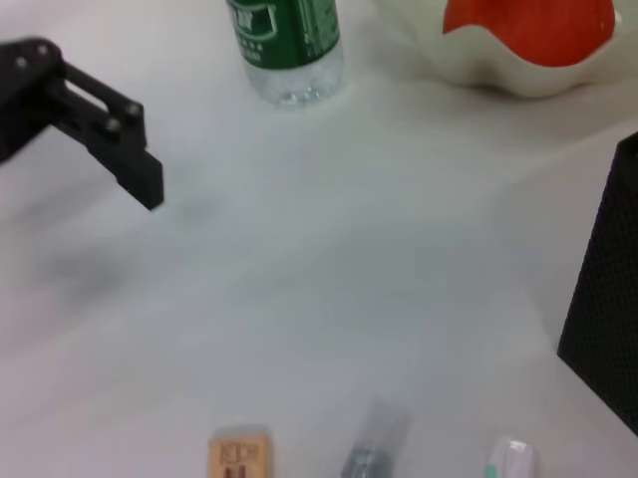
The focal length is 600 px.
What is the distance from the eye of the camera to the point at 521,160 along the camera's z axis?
1.005 feet

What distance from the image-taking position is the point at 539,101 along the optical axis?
0.333 m

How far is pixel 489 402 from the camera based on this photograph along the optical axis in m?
0.227

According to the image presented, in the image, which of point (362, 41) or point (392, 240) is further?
point (362, 41)

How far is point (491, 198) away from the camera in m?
0.293

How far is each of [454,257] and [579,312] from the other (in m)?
0.075

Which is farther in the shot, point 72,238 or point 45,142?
point 45,142

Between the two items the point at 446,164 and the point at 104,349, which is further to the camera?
the point at 446,164

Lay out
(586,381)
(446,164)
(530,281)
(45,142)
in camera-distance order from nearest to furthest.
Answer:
(586,381) < (530,281) < (446,164) < (45,142)

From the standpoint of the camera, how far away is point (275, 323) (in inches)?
10.40

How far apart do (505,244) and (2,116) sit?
208mm

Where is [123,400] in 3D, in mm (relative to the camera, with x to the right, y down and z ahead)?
(-83, 66, 250)

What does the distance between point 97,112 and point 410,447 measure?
0.549ft

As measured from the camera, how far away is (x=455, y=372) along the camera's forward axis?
0.237m

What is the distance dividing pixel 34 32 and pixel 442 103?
322 millimetres

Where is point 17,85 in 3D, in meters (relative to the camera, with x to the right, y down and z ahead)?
(-0.106, -0.054, 0.210)

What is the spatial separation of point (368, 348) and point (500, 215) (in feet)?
0.305

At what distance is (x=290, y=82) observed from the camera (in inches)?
13.55

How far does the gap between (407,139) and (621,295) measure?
0.561 feet

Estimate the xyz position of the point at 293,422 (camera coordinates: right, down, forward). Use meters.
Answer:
(-0.012, 0.070, 0.233)

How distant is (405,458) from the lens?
0.219 m

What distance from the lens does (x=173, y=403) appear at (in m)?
0.246

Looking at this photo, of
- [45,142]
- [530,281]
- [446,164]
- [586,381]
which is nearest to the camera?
[586,381]
